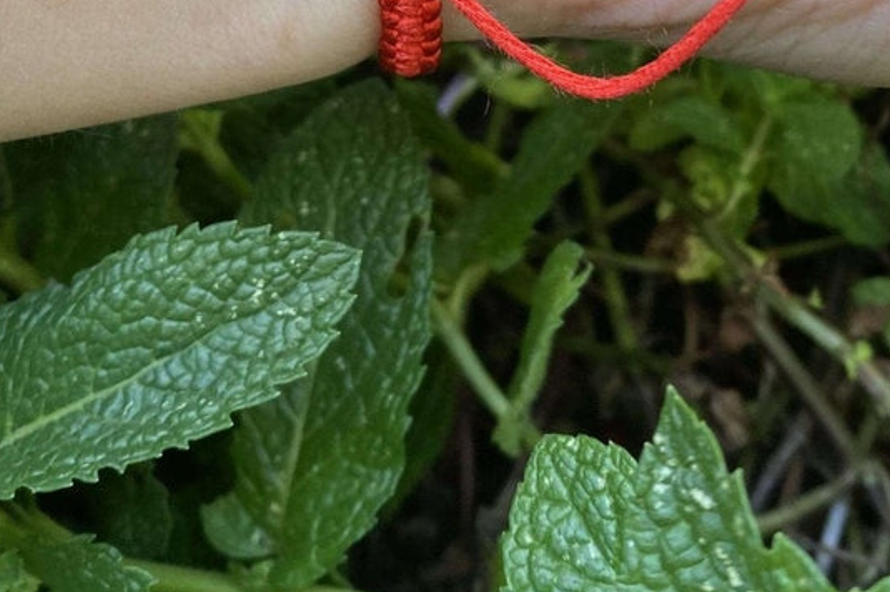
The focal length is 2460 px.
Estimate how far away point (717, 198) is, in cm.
25.0
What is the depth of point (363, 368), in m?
0.220
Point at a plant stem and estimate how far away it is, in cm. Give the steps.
Location: (478, 373)
Opposite edges: (433, 303), (529, 448)
Span in the image = √((529 - 433)² + (448 - 303)²) = 174 px
Physical span ≈ 1.7 cm
Depth = focal length · physical span / span in the image = 2460 · 1.7 / 174 = 24.0 cm
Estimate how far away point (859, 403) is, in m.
0.248
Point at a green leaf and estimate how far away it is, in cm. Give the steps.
Location: (365, 368)
Opposite edges: (296, 586), (381, 83)
Span in the image = √((381 - 296)² + (586 - 83)²) = 510 px
Physical span ≈ 4.6 cm
Depth = focal length · physical span / span in the image = 2460 · 4.6 / 510 = 22.2 cm
